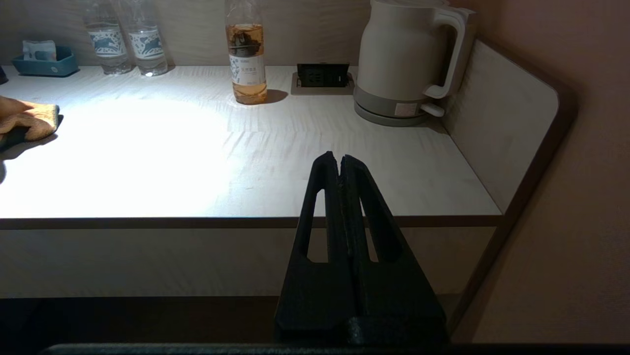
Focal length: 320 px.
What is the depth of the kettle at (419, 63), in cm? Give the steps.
Actual span ~ 16.8 cm
Edge pixels: (360, 53), (463, 71)
Span in the image = sqrt((463 - 360)**2 + (71 - 53)**2) = 105 px
Distance = focal length * actual span / span in the image = 320 * 16.8 / 105 = 51.2 cm
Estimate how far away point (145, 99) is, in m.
0.63
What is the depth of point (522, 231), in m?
0.40
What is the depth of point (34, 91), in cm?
65.3
